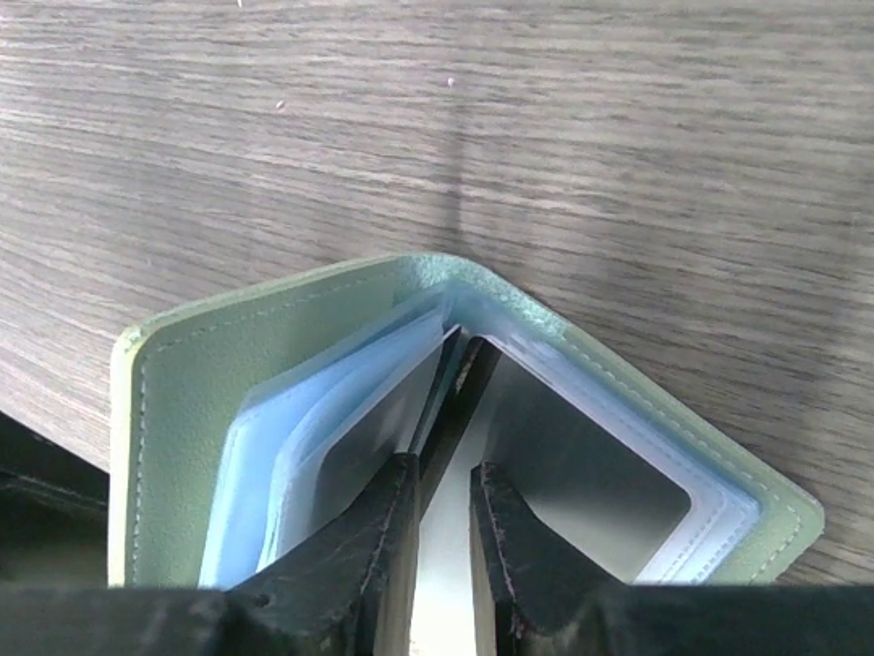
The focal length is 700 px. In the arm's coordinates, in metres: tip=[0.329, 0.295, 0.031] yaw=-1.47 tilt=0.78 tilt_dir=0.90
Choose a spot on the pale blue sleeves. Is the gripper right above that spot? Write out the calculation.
Pale blue sleeves: at (300, 436)
Where the gripper would land: (485, 443)
Offset right in the image: about -0.005 m
Offset up in the image: about 0.020 m
Image right, in the arm's axes = (cos(yaw), sin(yaw)) = (cos(-1.47), sin(-1.47)) = (0.101, -0.995)
Image up, in the arm's axes = (-sin(yaw), cos(yaw)) = (0.995, 0.101)
Move = offset right * image right + offset up * image up = -0.005 * (0.101, -0.995) + 0.020 * (0.995, 0.101) = (0.019, 0.007) m
Goal = tip + move = (0.329, 0.295) + (0.019, 0.007) = (0.348, 0.302) m
Length of the move = sqrt(0.019^2 + 0.007^2) = 0.02025 m
Lined up (within 0.02 m)? 0.02025 >= 0.02, so no
